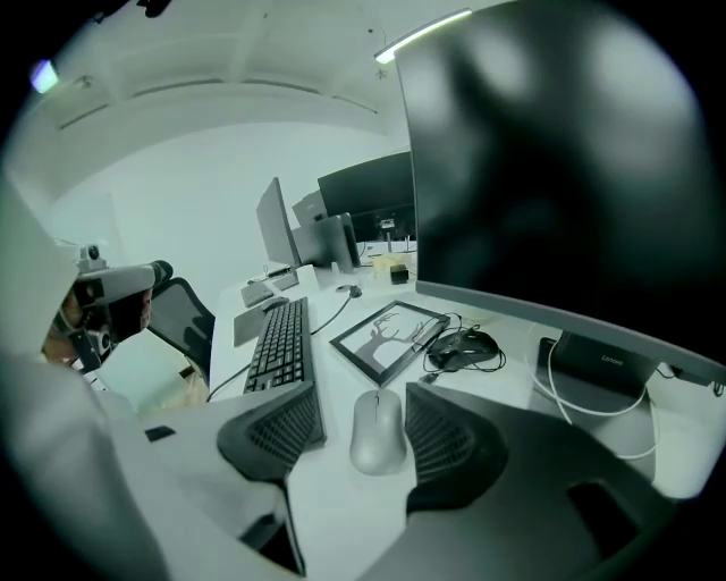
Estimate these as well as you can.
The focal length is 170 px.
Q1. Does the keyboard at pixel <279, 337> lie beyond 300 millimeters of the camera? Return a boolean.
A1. True

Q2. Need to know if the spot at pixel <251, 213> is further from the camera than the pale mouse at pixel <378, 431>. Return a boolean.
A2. True

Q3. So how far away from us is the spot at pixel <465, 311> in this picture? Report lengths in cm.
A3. ~30.1 centimeters.

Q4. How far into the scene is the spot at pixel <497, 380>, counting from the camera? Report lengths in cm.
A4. ~18.5 centimeters.

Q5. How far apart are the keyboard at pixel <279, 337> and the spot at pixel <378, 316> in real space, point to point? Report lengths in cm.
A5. ~23.2 centimeters.

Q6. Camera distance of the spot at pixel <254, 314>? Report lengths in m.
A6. ~0.559 meters.

